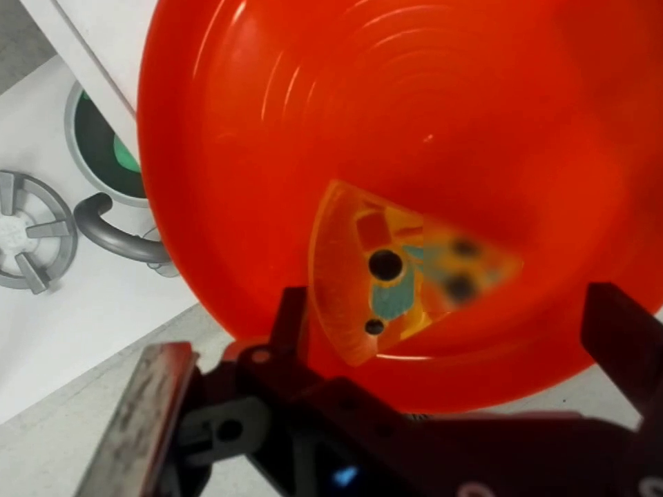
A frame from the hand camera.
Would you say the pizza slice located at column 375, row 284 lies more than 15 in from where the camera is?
No
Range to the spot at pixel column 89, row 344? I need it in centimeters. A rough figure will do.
62
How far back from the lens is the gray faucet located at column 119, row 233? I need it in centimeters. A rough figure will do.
43
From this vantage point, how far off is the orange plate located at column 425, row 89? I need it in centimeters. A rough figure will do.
17
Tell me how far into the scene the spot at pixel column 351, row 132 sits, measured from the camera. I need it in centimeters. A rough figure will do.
17
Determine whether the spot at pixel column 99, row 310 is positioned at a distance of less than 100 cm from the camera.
Yes
